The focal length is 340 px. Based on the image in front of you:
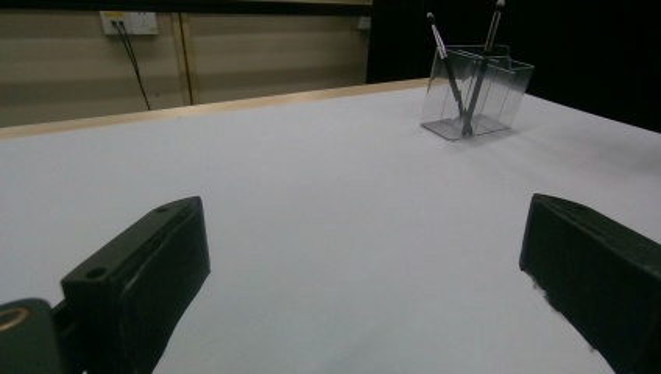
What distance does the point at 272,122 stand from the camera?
16.60 inches

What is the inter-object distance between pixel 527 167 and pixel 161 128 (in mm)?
413

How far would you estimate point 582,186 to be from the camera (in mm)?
349

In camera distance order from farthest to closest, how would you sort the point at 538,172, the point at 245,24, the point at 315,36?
the point at 315,36
the point at 245,24
the point at 538,172

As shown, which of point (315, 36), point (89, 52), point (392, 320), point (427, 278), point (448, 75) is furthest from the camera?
point (315, 36)

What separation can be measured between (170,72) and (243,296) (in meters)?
1.41

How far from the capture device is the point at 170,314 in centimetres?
7.2

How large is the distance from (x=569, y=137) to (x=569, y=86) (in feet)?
1.64

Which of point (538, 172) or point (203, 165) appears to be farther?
point (538, 172)

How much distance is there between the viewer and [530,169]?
0.37 m

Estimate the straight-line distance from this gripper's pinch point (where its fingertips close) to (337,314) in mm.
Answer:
104

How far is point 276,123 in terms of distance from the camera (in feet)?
1.37

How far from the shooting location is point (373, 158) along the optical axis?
362mm

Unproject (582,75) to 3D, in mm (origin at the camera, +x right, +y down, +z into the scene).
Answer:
(608, -272, 813)

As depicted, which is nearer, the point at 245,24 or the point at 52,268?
the point at 52,268

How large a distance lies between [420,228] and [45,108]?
1.42 meters

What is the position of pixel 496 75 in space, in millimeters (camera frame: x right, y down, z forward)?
(193, -131, 394)

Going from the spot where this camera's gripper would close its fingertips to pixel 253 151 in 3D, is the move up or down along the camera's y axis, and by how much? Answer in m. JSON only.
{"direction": "up", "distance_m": 0.045}

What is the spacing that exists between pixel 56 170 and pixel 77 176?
0.02m

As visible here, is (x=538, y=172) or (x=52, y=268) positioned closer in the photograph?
(x=52, y=268)

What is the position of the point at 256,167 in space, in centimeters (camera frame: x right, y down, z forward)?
(-7.2, -1.9, 32.4)

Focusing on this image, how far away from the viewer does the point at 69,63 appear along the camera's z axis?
114.4cm

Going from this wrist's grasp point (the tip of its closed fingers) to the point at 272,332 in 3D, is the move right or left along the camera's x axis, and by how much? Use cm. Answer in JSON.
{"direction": "left", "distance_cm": 4.1}

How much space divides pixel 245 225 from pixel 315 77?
1.64m

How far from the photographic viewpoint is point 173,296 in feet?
0.24

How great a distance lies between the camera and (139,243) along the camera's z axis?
2.64 inches

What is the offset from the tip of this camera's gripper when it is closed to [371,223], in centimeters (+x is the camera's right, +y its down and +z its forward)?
(2.2, 2.1, 15.3)
